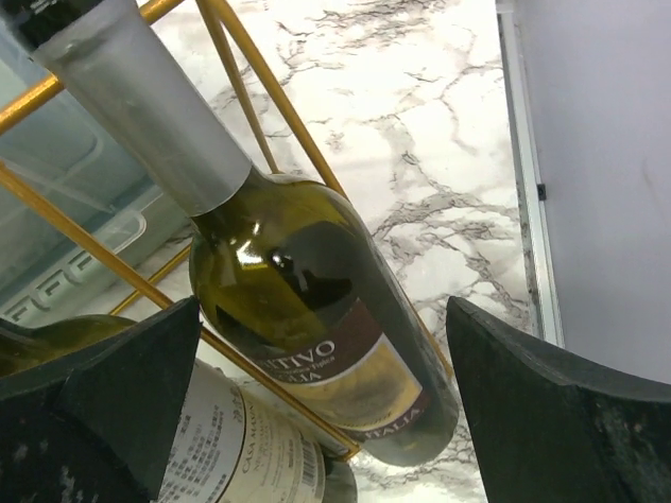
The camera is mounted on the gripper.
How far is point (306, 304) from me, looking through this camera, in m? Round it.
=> 0.14
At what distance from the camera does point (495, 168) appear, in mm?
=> 332
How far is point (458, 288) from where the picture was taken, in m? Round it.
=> 0.32
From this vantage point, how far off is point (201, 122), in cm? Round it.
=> 12
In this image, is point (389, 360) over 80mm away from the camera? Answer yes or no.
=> yes
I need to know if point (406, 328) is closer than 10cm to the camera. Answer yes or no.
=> no
